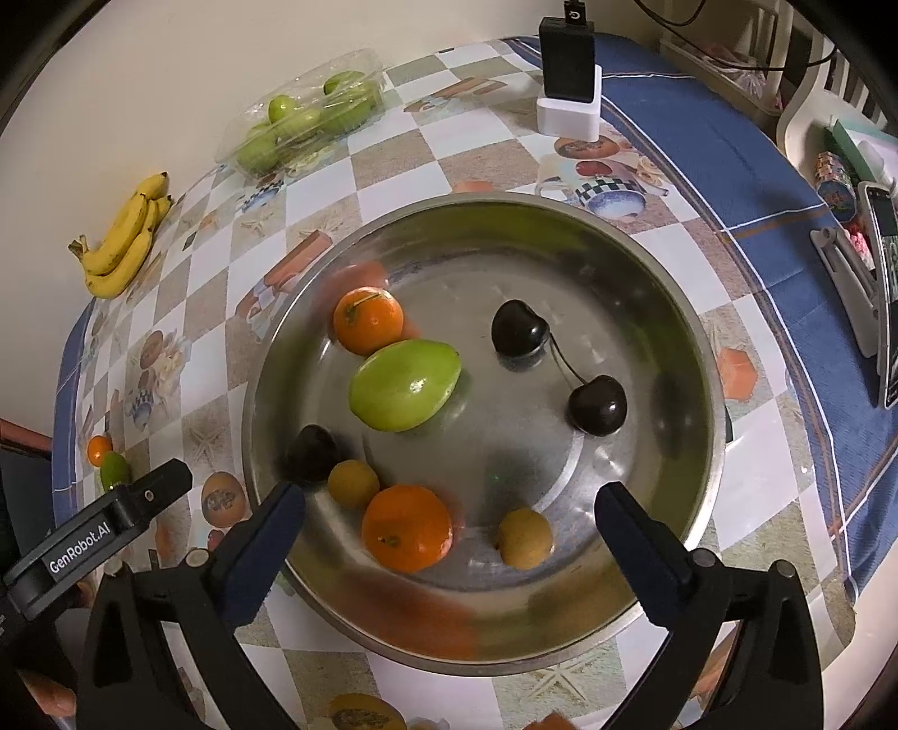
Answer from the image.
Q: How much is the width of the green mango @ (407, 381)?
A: 50 mm
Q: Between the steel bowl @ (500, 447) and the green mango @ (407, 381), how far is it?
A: 55 mm
